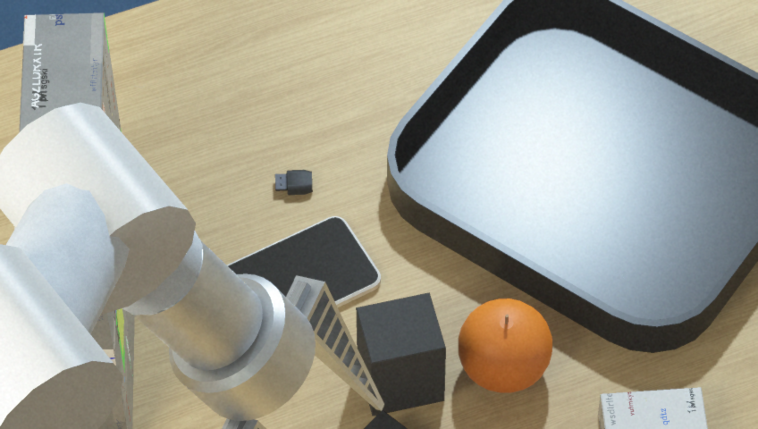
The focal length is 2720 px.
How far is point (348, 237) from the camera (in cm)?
204.7
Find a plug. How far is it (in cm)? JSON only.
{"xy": [294, 182], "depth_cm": 207.2}
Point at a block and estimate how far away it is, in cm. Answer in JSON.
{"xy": [403, 351], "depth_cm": 191.2}
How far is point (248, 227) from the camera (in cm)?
206.2
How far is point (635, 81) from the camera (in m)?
2.132
